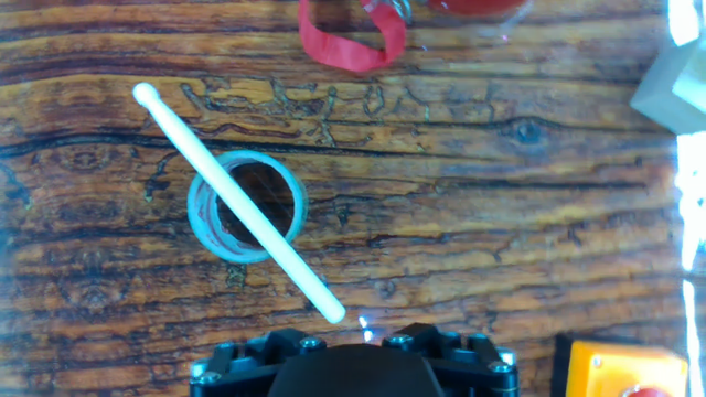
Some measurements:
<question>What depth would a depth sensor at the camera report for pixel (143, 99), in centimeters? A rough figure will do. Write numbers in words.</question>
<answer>thirty-six centimetres</answer>
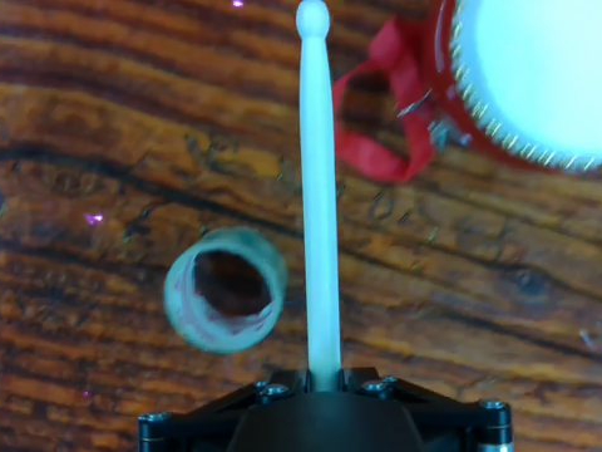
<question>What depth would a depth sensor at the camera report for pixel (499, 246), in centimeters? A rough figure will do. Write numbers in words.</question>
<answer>forty-five centimetres</answer>
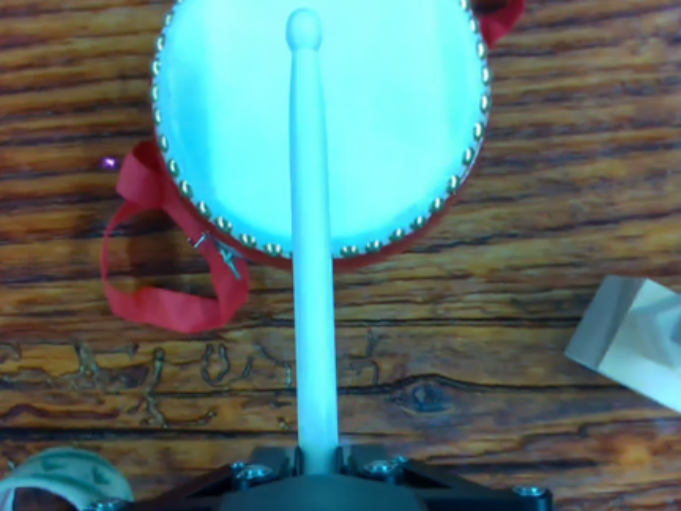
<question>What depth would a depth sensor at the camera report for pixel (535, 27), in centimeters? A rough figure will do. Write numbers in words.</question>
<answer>forty-five centimetres</answer>
